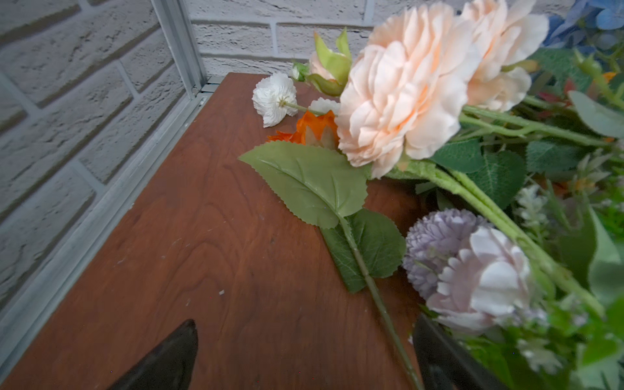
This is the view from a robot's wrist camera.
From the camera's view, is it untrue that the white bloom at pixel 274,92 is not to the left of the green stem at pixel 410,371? yes
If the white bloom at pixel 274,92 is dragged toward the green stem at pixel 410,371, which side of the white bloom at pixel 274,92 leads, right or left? right
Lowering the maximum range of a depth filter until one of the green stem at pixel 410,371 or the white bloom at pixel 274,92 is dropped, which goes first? the white bloom
